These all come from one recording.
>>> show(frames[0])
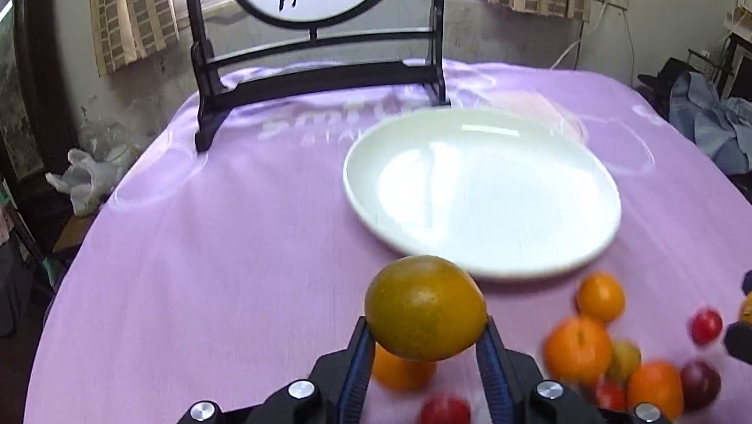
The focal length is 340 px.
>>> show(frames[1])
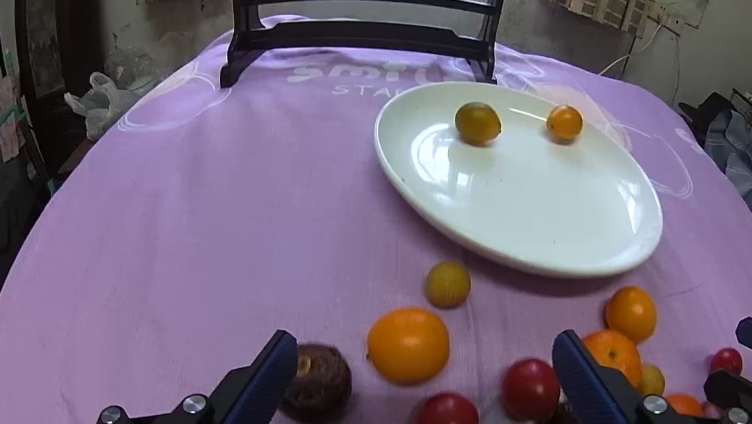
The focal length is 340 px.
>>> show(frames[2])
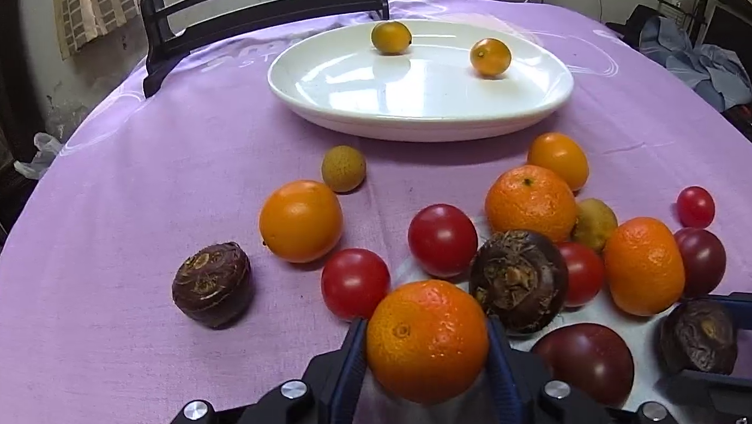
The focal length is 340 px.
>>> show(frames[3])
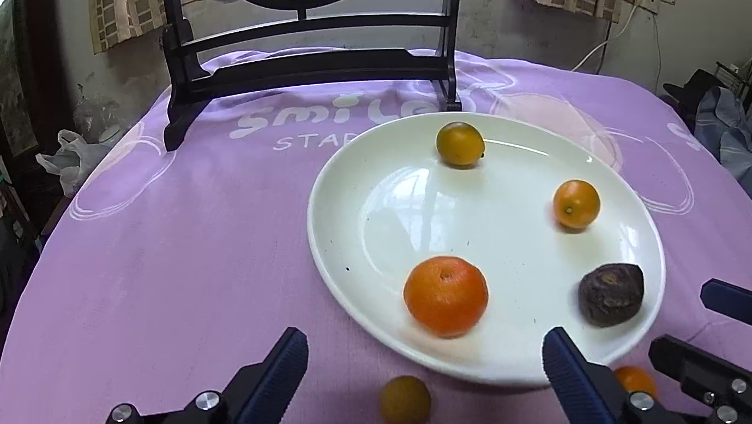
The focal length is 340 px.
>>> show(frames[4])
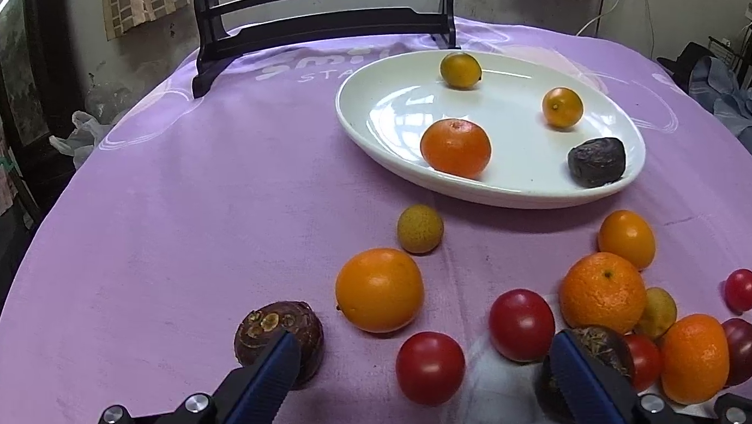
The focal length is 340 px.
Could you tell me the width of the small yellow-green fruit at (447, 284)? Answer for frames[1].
roughly 2.6 cm
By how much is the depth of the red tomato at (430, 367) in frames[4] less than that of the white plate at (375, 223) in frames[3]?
11.4 cm
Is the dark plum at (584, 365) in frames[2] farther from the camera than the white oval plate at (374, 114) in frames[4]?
no
